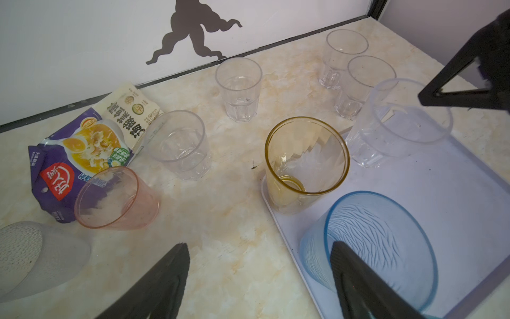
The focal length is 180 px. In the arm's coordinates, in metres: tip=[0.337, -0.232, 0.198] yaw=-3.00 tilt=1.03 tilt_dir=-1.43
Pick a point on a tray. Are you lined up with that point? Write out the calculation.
Tray: at (454, 194)
Where the gripper would land if it went straight down: (257, 265)
Gap right in the picture ≈ 0.330 m
Gap up in the picture ≈ 0.090 m
Picture right, in the arm's axes = (cos(yaw), sin(yaw)) = (cos(-3.00), sin(-3.00)) = (-0.990, -0.141)
Picture up, in the arm's axes = (-sin(yaw), cos(yaw)) = (0.141, -0.990)
Move = gap right × picture right + gap up × picture up = 0.330 × (-0.990, -0.141) + 0.090 × (0.141, -0.990) = (-0.314, -0.136) m
New position = tip + move = (0.337, -0.232) + (-0.314, -0.136) = (0.023, -0.368) m
Distance to move = √((-0.314)² + (-0.136)²) = 0.342 m
Lined up (within 0.02 m)? 0.342 ≥ 0.02, so no
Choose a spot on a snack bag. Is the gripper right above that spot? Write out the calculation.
Snack bag: at (98, 143)
Where the gripper would land if it went straight down: (257, 265)
Gap right in the picture ≈ -0.293 m
Gap up in the picture ≈ 0.184 m
Picture right, in the arm's axes = (cos(yaw), sin(yaw)) = (cos(-3.00), sin(-3.00)) = (-0.990, -0.141)
Picture up, in the arm's axes = (-sin(yaw), cos(yaw)) = (0.141, -0.990)
Move = gap right × picture right + gap up × picture up = -0.293 × (-0.990, -0.141) + 0.184 × (0.141, -0.990) = (0.316, -0.141) m
New position = tip + move = (0.337, -0.232) + (0.316, -0.141) = (0.653, -0.373) m
Distance to move = √(0.316² + (-0.141)²) = 0.346 m
Lined up (within 0.02 m)? 0.346 ≥ 0.02, so no
